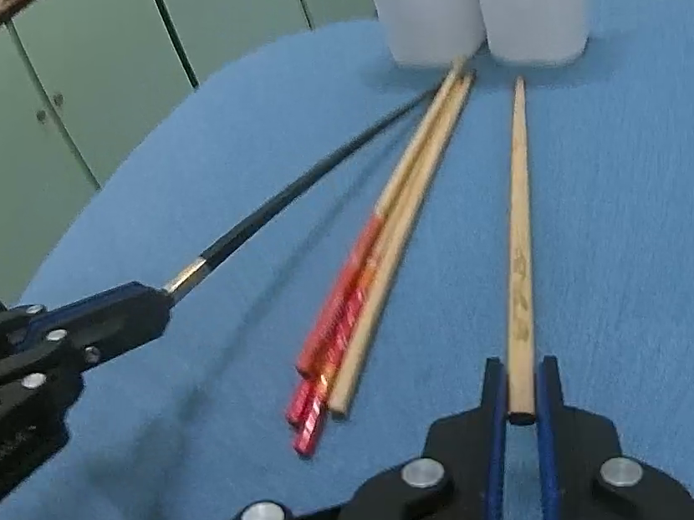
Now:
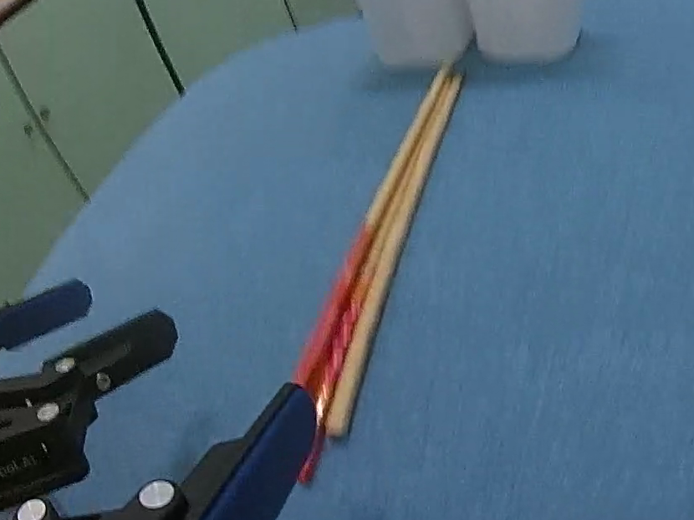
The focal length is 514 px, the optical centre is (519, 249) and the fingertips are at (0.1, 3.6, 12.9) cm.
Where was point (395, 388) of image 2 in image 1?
[397, 370]
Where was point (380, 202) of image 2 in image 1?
[388, 194]
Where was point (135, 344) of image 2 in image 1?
[127, 319]
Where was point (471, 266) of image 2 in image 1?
[472, 257]
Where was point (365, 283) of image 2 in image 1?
[371, 271]
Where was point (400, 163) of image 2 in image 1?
[410, 157]
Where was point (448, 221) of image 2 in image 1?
[453, 215]
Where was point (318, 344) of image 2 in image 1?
[322, 328]
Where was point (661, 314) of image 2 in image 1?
[654, 308]
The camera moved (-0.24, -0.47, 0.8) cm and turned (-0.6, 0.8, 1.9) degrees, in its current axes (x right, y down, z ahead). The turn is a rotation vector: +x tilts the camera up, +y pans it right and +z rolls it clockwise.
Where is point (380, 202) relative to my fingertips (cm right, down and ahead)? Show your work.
In image 1: (388, 194)
Lens distortion: small
Corrected for the turn = (388, 194) rotated by (0.6, -0.8, -1.9) degrees = (378, 193)
Parallax in y = 193 - 202 = -9 px, too small to triangulate
Depth: about 22.4 cm
Right of the camera: about -6.3 cm
Down from the camera: about -2.1 cm
Offset = (right, down, depth) - fingertips = (-6.3, -2.1, 22.4) - (0.1, 3.6, 12.9) = (-6.4, -5.7, 9.5) cm
Would closing now pinch that exact spot? no
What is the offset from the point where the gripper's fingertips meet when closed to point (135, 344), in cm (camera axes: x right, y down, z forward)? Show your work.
In image 1: (127, 319)
Lens distortion: too large to triangulate
Depth: about 12.6 cm
Right of the camera: about -12.1 cm
Down from the camera: about 3.0 cm
Offset = (right, down, depth) - fingertips = (-12.1, 3.0, 12.6) - (0.1, 3.6, 12.9) = (-12.2, -0.6, -0.3) cm
Would closing now pinch that exact spot? no
